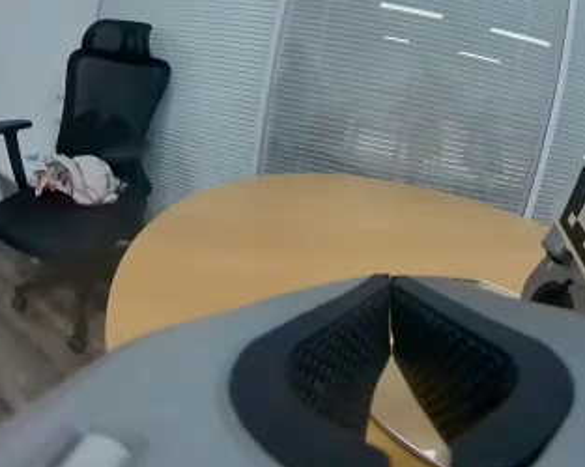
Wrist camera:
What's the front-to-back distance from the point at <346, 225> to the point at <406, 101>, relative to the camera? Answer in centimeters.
Just about 27.8 centimeters.
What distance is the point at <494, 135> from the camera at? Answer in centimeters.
80.6 centimeters.
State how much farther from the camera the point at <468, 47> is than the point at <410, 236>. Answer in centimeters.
It's 13.7 centimeters deeper.
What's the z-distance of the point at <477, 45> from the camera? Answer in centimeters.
69.0 centimeters from the camera.
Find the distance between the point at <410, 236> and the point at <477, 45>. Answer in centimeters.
Best guess: 77.4 centimeters.
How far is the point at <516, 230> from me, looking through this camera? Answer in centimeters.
It's about 63.7 centimeters away.
